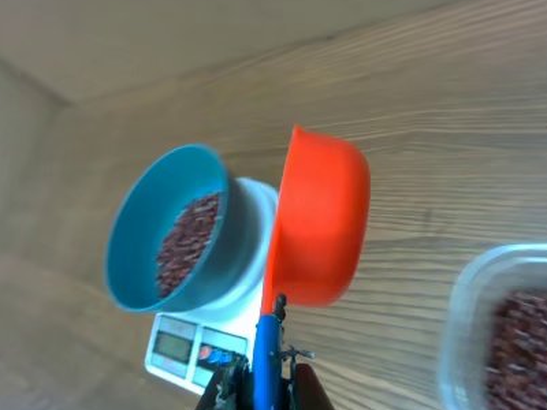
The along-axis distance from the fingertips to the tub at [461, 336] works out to thirteen centimetres.
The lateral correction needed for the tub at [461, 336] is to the right.
